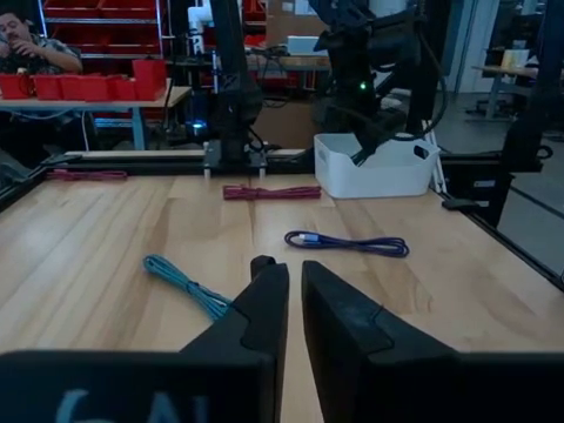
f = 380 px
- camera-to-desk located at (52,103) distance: 77.4 inches.
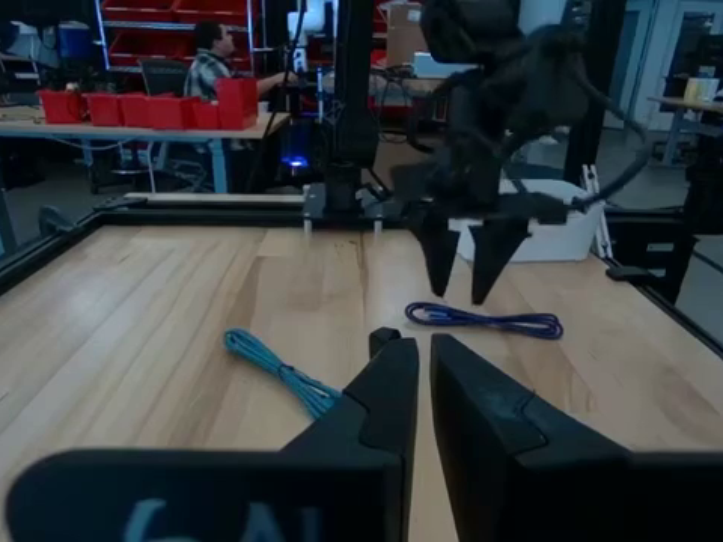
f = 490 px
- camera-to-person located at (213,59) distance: 111.4 inches.
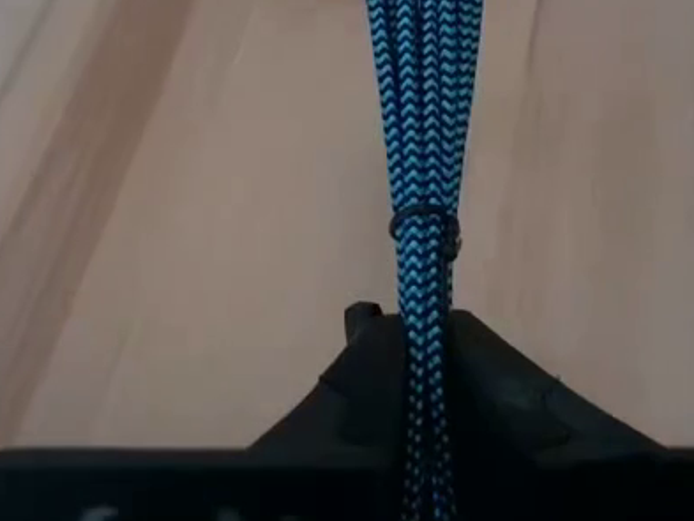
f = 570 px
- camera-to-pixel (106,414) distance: 5.7 inches.
